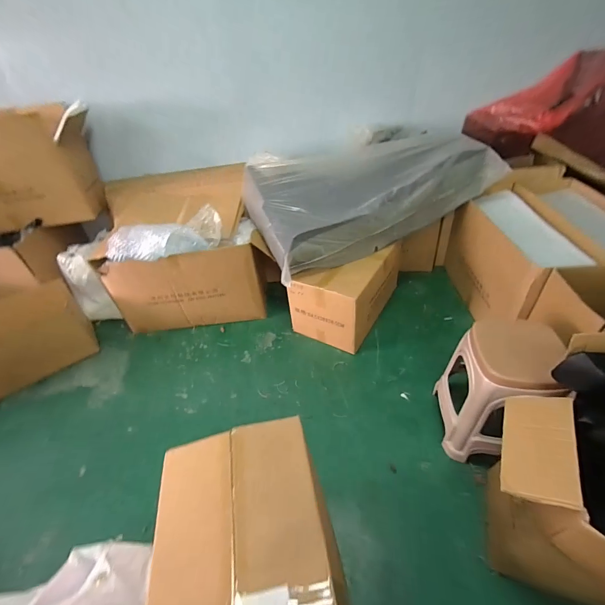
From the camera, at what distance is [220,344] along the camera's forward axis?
177.7cm

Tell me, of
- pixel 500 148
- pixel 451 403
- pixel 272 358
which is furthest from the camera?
pixel 500 148

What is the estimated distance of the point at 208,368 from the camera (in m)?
1.67

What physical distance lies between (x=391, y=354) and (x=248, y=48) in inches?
71.39

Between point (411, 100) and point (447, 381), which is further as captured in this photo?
point (411, 100)

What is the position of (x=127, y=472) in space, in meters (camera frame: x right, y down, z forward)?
(-0.722, 0.702, 1.353)

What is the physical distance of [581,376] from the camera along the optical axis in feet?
2.70

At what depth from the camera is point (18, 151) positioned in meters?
1.55

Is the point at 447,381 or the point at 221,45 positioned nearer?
the point at 447,381

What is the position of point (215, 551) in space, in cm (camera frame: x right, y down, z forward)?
(-17.9, 51.2, 67.3)

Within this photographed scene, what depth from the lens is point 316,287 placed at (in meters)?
1.52

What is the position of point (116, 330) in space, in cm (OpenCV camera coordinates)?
(-107.5, 16.3, 189.1)

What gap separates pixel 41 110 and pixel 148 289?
0.96 m

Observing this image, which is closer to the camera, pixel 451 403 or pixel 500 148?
pixel 451 403

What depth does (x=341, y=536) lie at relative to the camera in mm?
1119

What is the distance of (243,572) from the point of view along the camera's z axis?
646 mm

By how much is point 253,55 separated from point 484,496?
2303 millimetres

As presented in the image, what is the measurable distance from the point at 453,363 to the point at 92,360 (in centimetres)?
174.6

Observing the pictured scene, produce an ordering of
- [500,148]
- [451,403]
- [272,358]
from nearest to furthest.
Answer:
1. [451,403]
2. [272,358]
3. [500,148]

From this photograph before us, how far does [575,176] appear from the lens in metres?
1.75

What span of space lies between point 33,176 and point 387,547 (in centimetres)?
222.7

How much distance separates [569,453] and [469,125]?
2010mm

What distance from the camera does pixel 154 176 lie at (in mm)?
1848
